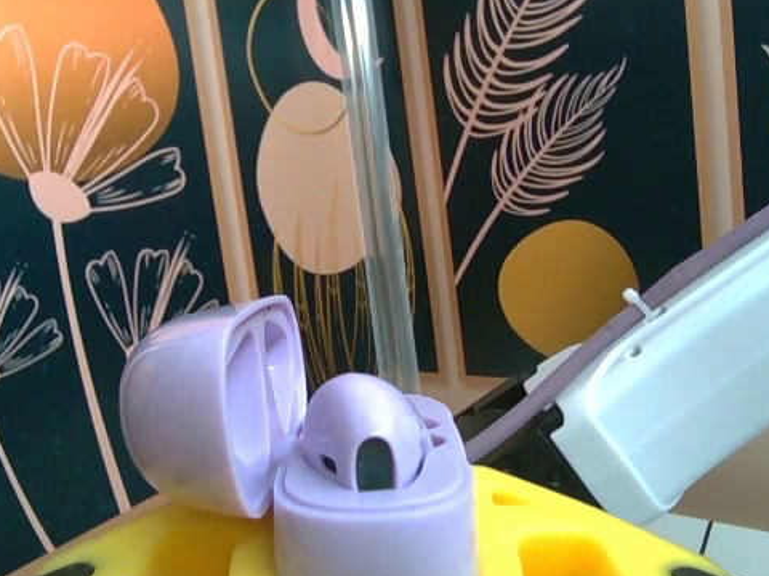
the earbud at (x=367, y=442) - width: 1.4 cm.
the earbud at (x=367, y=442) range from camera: 6.1 cm.
